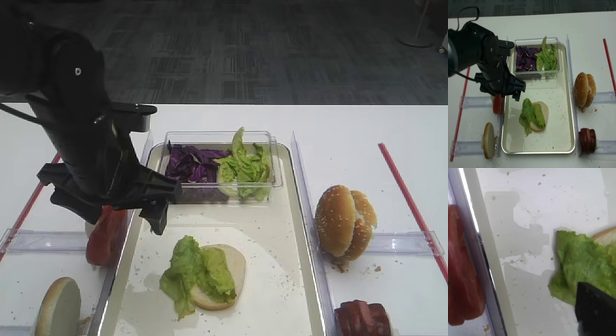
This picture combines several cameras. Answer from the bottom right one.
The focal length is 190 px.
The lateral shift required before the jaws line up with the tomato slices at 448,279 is 45 mm left.
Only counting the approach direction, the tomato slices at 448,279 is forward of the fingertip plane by 19 mm.
